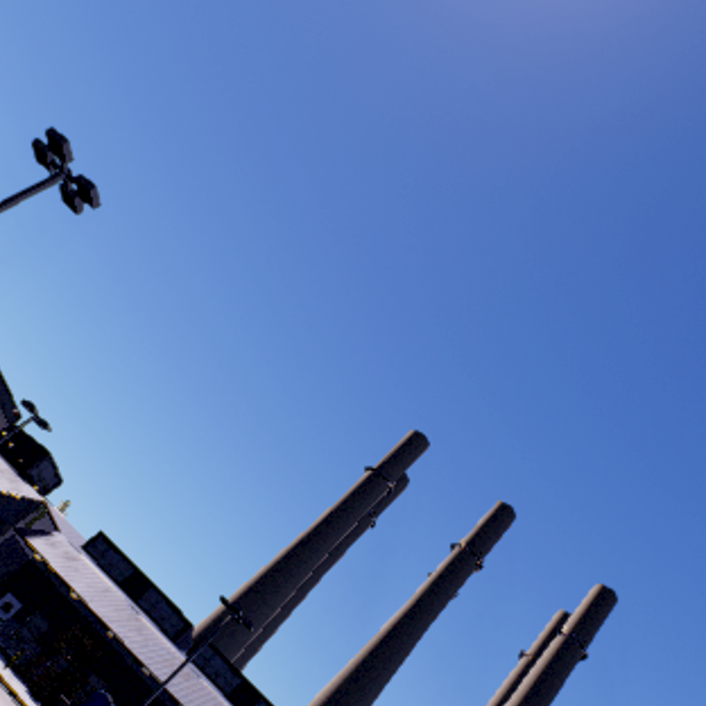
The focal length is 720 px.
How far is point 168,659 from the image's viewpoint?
154 ft

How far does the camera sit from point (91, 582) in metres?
48.8

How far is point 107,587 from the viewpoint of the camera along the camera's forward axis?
50420 mm

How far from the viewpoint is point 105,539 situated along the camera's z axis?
56.4 m

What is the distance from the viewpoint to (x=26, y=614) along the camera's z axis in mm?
49393

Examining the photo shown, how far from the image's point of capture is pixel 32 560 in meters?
51.7

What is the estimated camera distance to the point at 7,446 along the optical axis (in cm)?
5028
